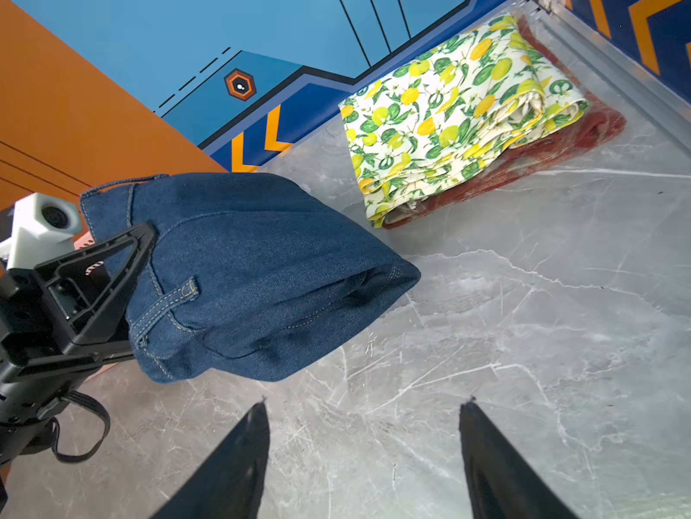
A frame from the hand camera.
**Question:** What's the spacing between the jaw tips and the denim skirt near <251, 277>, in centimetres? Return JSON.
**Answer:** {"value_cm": 13.1}

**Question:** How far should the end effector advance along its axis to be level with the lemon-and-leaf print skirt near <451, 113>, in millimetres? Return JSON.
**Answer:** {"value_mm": 275}

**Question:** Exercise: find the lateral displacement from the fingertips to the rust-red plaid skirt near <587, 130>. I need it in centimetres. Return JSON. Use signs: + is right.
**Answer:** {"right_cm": 21.5}

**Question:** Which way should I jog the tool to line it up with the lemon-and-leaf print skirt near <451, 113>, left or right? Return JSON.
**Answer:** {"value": "right"}

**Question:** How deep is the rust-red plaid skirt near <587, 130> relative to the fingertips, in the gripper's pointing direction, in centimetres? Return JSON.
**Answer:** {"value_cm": 22.7}

